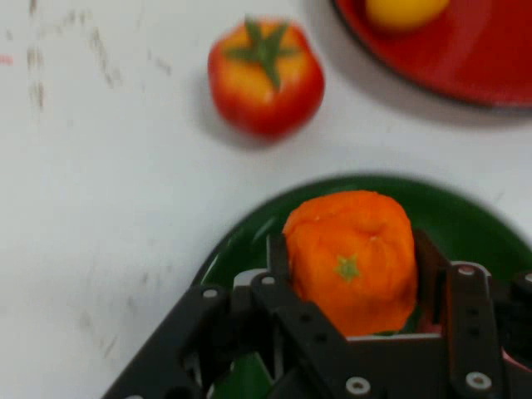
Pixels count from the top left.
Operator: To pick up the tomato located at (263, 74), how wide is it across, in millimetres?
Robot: Approx. 64 millimetres
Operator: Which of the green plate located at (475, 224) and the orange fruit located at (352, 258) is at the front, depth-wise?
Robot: The orange fruit
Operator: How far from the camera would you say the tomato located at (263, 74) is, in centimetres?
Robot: Approx. 28.6 centimetres
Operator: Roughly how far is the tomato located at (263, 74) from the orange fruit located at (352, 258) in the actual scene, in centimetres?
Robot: Approx. 15.2 centimetres
